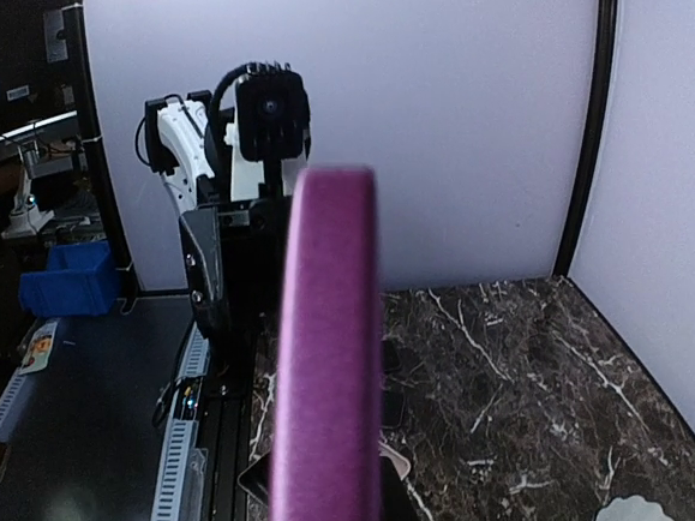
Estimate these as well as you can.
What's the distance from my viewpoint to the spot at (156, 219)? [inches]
Approximately 30 in.
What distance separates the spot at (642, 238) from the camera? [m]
Depth: 0.66 m.
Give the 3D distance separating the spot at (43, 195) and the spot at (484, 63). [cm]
About 140 cm, straight-line.
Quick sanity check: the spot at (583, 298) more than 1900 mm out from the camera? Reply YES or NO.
NO
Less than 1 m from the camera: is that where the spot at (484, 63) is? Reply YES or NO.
YES
